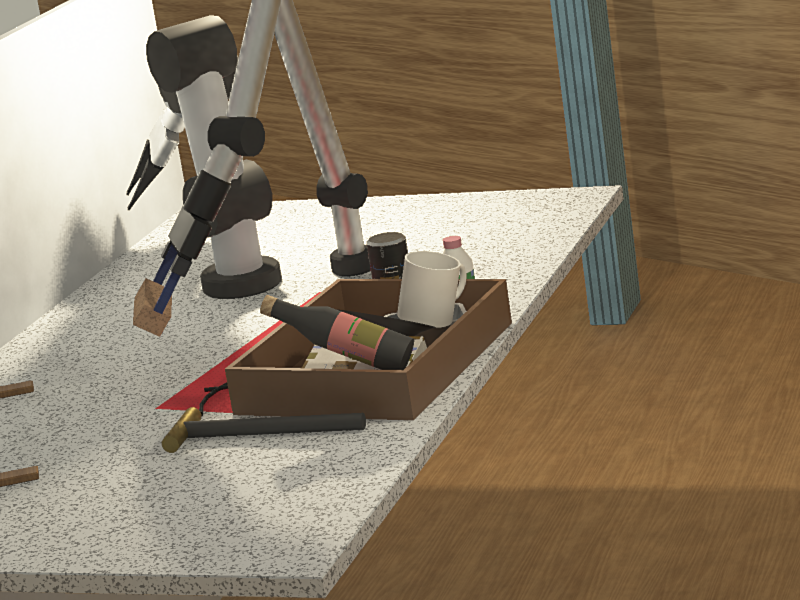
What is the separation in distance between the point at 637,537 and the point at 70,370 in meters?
1.47

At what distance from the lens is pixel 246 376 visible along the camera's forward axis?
3402 mm

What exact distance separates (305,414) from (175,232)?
0.42 meters

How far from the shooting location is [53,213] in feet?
13.43

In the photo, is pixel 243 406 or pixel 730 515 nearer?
pixel 243 406

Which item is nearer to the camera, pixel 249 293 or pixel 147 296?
pixel 147 296

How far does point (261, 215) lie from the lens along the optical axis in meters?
4.00

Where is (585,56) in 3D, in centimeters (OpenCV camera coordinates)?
(46.6, -61.1, 572.3)

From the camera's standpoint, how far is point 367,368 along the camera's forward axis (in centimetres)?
341.5

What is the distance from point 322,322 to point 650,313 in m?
2.75

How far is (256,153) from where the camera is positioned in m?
3.57

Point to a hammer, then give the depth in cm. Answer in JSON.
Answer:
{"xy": [256, 426], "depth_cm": 332.8}

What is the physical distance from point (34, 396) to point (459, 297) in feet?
2.29

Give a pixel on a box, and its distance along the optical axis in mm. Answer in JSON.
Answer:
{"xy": [147, 306], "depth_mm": 3553}

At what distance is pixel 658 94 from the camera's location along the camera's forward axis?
620.8 cm

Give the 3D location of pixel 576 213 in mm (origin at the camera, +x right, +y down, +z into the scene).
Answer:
(323, -158, 4170)

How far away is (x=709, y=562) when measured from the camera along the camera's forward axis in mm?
4555

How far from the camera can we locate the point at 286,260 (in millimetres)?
4151
